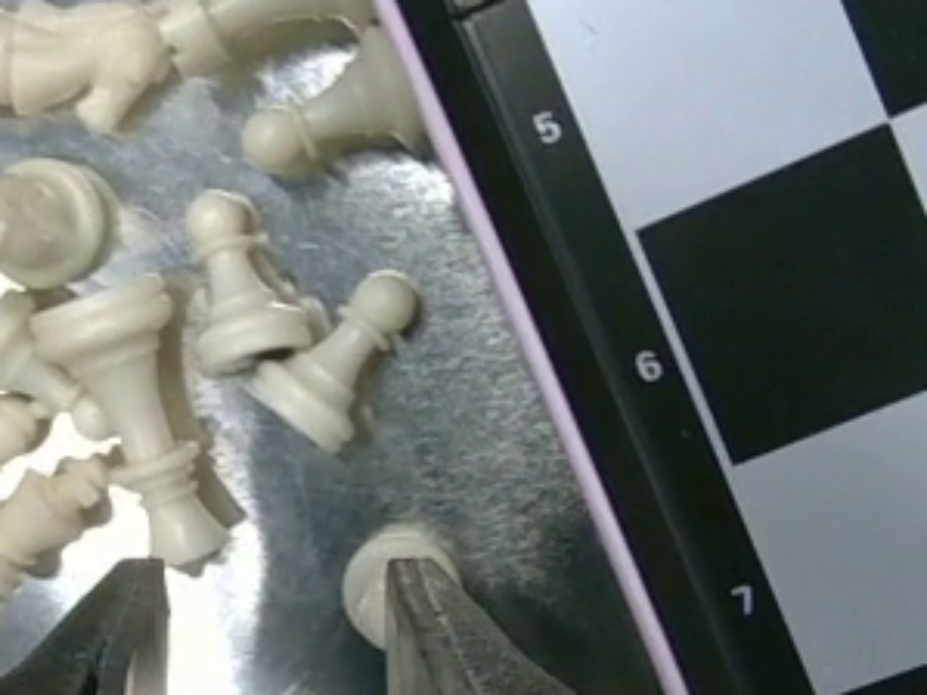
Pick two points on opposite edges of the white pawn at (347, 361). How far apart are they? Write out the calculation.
Real span ≈ 2.3 cm
Endpoints: (289, 420), (414, 295)
Apparent span = √((414 - 289)² + (420 - 295)²) = 177 px
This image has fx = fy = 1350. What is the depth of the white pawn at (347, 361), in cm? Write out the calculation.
Depth = focal length × real span / apparent span = 1350 × 2.3 / 177 = 17.5 cm
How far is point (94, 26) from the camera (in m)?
0.18
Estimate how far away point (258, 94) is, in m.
0.18
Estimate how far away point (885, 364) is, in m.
0.16
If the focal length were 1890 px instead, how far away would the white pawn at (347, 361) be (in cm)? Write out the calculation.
Depth = focal length × real span / apparent span = 1890 × 2.3 / 177 = 24.6 cm
